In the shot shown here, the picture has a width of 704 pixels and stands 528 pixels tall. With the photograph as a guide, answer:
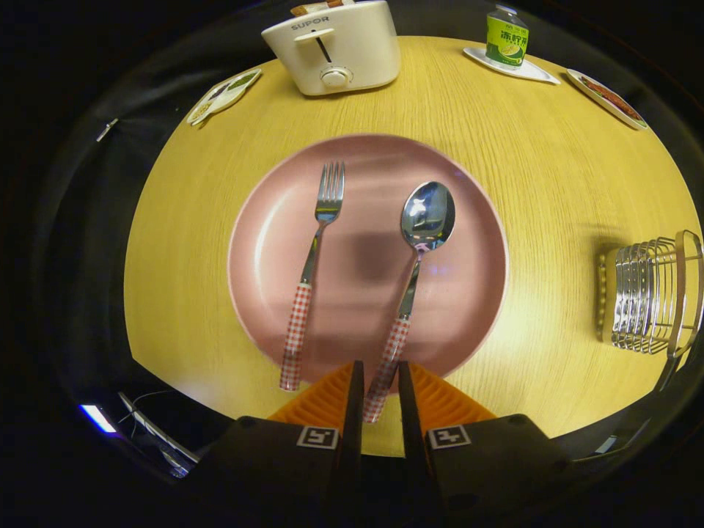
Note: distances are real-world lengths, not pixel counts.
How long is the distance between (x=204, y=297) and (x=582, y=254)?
0.378 metres

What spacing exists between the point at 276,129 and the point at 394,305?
26.7 centimetres

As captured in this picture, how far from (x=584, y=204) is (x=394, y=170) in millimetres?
184

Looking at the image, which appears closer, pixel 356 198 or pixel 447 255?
pixel 447 255

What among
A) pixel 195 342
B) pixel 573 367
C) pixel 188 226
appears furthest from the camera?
pixel 188 226

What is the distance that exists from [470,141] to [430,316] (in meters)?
0.185

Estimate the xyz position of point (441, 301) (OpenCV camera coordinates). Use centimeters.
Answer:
(6.3, 3.0, 16.0)

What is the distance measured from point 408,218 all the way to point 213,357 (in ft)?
0.849

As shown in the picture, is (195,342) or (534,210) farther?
(195,342)

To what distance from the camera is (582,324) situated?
0.419 ft

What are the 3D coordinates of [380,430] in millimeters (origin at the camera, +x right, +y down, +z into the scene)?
(19, 168, 163)

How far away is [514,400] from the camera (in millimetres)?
136

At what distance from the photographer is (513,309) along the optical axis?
150 mm

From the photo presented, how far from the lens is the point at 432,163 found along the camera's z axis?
0.160m

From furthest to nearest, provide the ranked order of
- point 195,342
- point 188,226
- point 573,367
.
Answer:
point 188,226
point 195,342
point 573,367

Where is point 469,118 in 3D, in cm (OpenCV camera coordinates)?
(11.2, -17.4, 18.0)

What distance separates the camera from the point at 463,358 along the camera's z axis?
0.133 meters

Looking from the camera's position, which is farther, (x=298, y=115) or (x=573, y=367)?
(x=298, y=115)

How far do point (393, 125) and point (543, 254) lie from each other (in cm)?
19.5

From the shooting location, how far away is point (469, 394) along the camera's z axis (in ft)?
0.492

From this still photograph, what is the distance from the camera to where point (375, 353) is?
167mm

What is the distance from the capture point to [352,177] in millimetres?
189

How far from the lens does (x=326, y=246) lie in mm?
189
